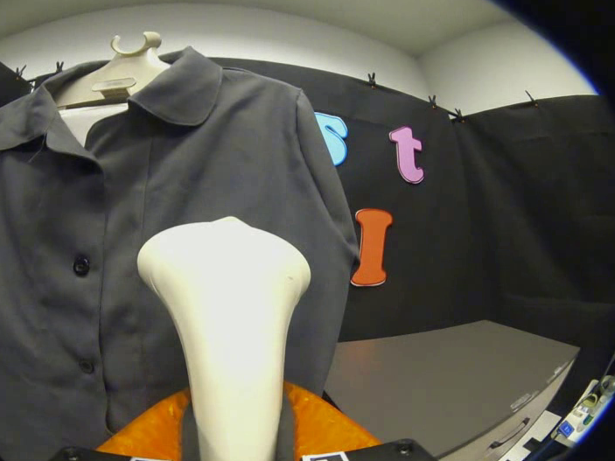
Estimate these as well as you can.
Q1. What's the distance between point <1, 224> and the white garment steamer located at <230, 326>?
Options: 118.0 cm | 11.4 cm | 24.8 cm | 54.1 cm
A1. 24.8 cm

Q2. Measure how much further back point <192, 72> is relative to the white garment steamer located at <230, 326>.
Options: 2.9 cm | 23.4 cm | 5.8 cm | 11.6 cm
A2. 11.6 cm

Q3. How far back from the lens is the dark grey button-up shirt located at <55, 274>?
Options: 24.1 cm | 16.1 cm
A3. 16.1 cm

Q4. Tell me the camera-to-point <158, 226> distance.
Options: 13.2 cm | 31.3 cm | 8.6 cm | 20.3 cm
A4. 20.3 cm

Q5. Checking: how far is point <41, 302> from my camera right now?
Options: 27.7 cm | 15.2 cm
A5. 15.2 cm

